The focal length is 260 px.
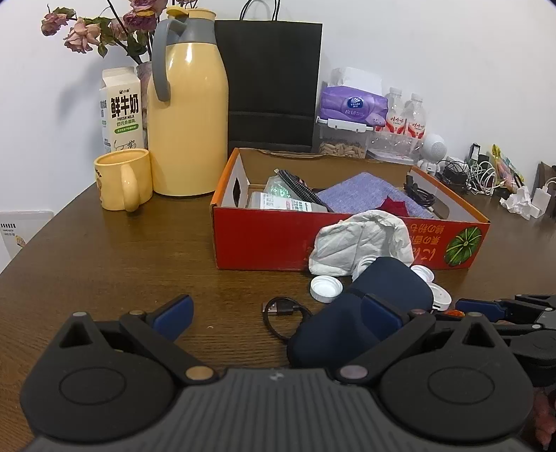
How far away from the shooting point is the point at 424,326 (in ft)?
0.254

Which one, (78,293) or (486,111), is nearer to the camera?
(78,293)

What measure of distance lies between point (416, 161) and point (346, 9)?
43.7cm

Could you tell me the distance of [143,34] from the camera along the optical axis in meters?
0.370

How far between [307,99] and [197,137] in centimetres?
23.6

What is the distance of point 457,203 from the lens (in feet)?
1.036

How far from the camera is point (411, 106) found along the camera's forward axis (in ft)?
1.878

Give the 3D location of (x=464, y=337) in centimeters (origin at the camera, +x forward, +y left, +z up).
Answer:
(6.6, -6.3, -3.7)

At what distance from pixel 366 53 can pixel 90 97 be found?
2.369 feet

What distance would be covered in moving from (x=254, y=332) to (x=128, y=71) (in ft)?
1.691

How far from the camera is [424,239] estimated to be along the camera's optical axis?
24.9cm

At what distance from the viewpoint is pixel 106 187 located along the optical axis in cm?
33.0

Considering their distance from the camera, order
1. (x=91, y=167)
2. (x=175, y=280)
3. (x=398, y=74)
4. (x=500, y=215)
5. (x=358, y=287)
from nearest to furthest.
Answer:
(x=358, y=287) → (x=175, y=280) → (x=500, y=215) → (x=398, y=74) → (x=91, y=167)

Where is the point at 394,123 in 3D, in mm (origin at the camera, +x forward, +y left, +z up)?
(568, -286, 254)

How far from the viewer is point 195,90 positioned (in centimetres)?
33.4

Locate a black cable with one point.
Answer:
(283,313)

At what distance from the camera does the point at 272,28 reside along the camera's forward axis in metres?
0.408

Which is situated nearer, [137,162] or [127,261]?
[127,261]
